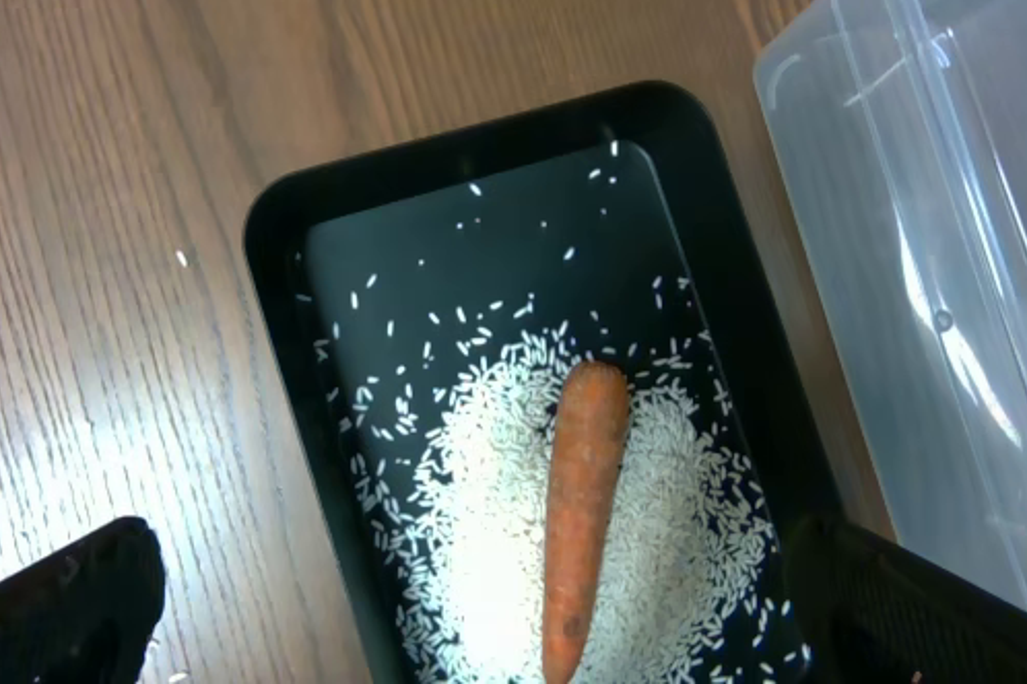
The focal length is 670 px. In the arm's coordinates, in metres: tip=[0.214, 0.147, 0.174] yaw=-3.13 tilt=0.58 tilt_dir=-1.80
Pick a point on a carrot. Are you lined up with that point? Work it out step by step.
Carrot: at (594, 398)
Going straight down, the gripper lands at: (396, 444)
Error right in the image ≈ 0.075 m
Error up in the image ≈ 0.019 m
Image right, in the arm's axes = (cos(yaw), sin(yaw)) = (cos(-3.13), sin(-3.13)) = (-1.000, -0.012)
Image up, in the arm's axes = (-sin(yaw), cos(yaw)) = (0.012, -1.000)
Move = error right × image right + error up × image up = 0.075 × (-1.000, -0.012) + 0.019 × (0.012, -1.000) = (-0.075, -0.020) m
New position = tip + move = (0.214, 0.147) + (-0.075, -0.020) = (0.139, 0.127) m
Distance to move = √((-0.075)² + (-0.020)²) = 0.078 m
Lined up (within 0.02 m)? 0.078 ≥ 0.02, so no
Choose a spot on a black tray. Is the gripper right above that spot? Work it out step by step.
Black tray: at (378, 211)
Going straight down, the gripper lands at: (396, 444)
Error right in the image ≈ -0.009 m
Error up in the image ≈ 0.096 m
Image right, in the arm's axes = (cos(yaw), sin(yaw)) = (cos(-3.13), sin(-3.13)) = (-1.000, -0.012)
Image up, in the arm's axes = (-sin(yaw), cos(yaw)) = (0.012, -1.000)
Move = error right × image right + error up × image up = -0.009 × (-1.000, -0.012) + 0.096 × (0.012, -1.000) = (0.010, -0.096) m
New position = tip + move = (0.214, 0.147) + (0.010, -0.096) = (0.224, 0.051) m
Distance to move = √(0.010² + (-0.096)²) = 0.097 m
Lined up (within 0.02 m)? 0.097 ≥ 0.02, so no
